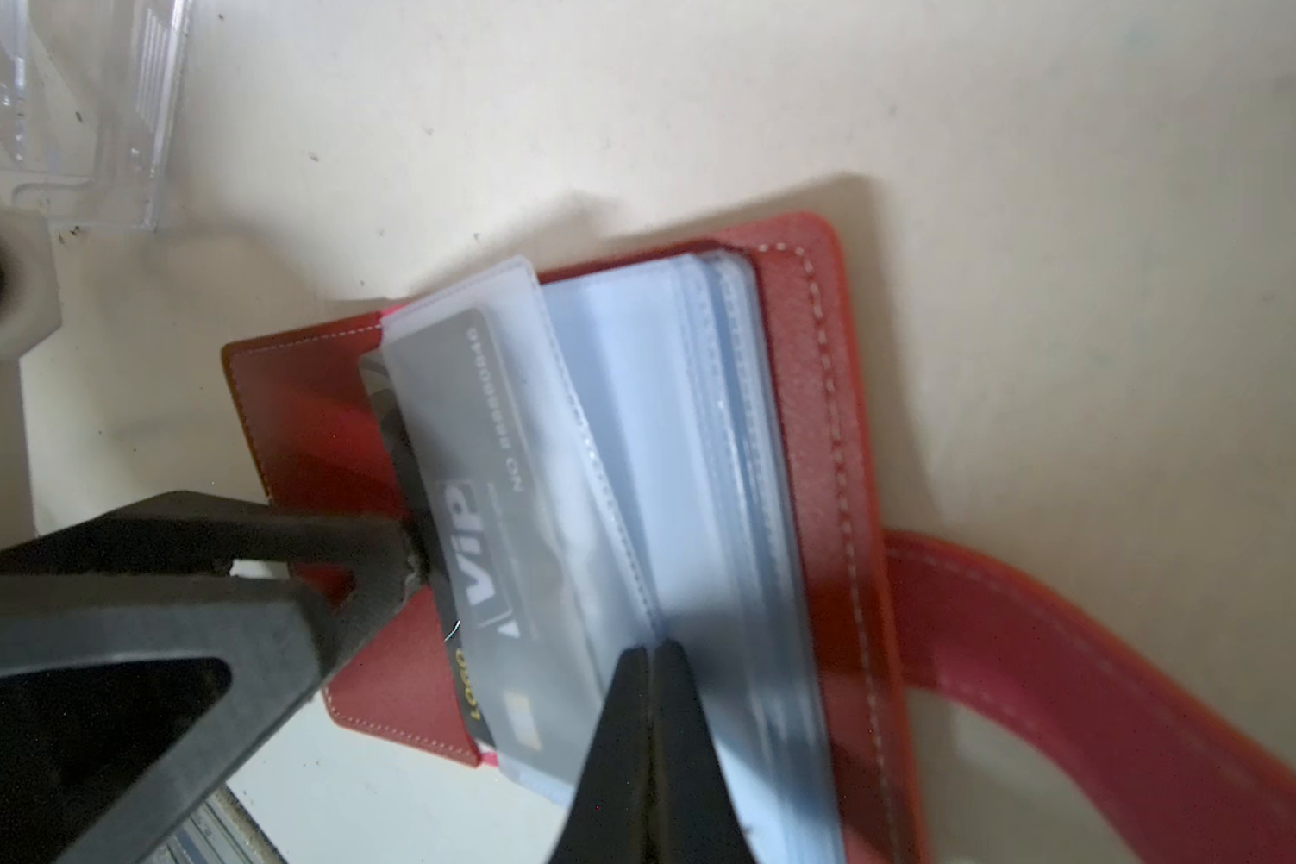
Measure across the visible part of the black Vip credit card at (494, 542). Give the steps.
Actual size ≈ 8.8 cm
Endpoints: (442, 320), (549, 774)
Apparent size = √((549 - 442)² + (774 - 320)²) = 466 px
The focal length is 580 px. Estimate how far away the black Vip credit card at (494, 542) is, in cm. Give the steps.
Distance from the camera = focal length × actual size / apparent size = 580 × 8.8 / 466 = 11.0 cm
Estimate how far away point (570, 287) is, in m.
0.087
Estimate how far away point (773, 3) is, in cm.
7.0
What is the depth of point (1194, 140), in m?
0.055
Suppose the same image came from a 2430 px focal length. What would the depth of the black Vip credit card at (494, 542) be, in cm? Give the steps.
Distance from the camera = focal length × actual size / apparent size = 2430 × 8.8 / 466 = 45.9 cm
